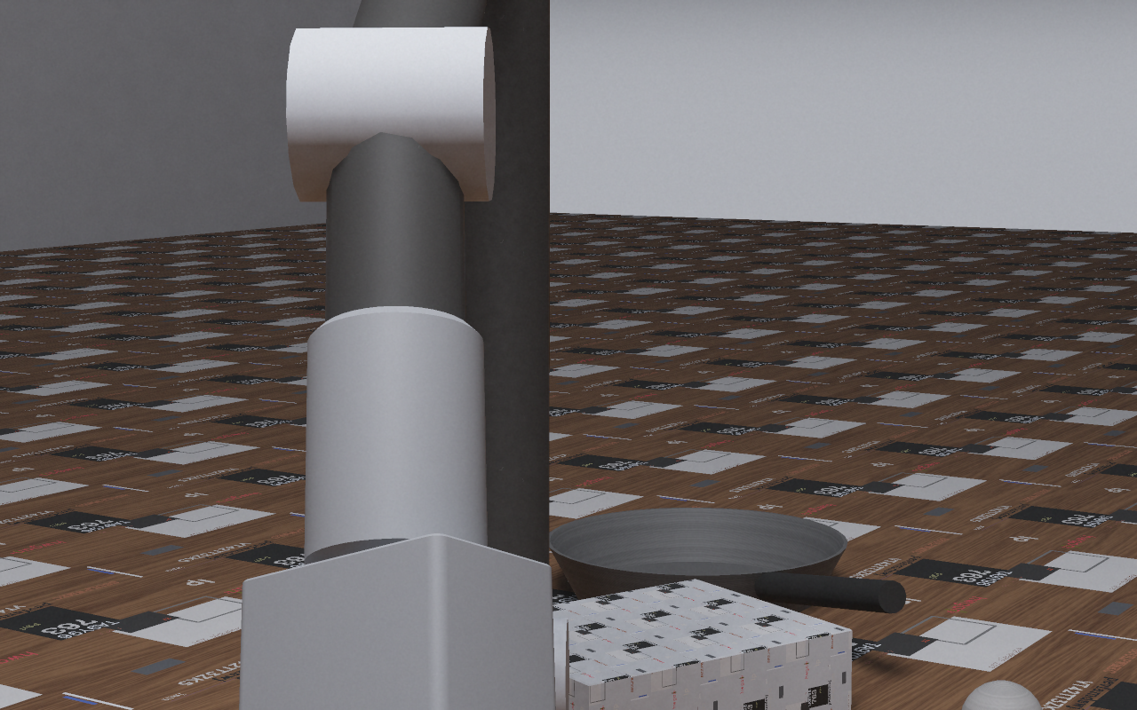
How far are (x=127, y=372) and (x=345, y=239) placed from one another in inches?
93.38

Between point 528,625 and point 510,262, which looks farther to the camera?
point 510,262

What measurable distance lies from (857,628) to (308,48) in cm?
99.4

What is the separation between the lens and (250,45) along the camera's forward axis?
5805 mm

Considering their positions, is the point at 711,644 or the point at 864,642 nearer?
the point at 711,644

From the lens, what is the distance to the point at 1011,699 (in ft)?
3.775

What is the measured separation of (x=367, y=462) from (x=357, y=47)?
0.411 feet

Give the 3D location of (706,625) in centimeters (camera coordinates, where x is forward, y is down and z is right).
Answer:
(125.9, 17.4, 8.9)

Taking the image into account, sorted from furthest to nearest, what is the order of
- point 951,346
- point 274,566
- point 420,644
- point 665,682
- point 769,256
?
point 769,256, point 951,346, point 274,566, point 665,682, point 420,644

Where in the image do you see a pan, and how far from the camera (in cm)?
[717,553], 166.3 cm

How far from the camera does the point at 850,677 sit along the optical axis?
1251 millimetres

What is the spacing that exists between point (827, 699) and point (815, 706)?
0.033 ft

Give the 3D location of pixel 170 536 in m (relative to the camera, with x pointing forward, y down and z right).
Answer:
(1.787, 0.166, -0.363)

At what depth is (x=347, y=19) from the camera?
616.2cm

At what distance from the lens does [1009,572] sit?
163.4 centimetres

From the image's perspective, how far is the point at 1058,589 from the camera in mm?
1578

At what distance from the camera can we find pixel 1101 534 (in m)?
1.772

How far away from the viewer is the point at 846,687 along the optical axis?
1250 millimetres
